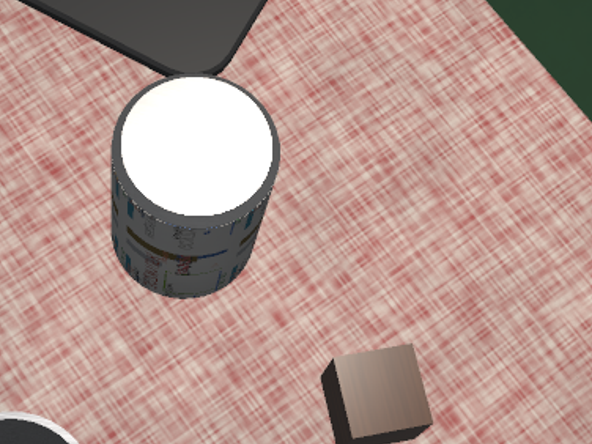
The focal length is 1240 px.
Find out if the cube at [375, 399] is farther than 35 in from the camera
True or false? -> False
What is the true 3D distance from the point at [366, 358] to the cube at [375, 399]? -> 0.8 in
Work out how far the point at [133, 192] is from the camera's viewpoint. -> 20.8 in
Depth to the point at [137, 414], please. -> 23.7 in
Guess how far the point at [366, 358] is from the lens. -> 23.2 in
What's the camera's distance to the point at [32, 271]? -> 24.4 in
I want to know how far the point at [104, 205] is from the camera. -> 25.1 in
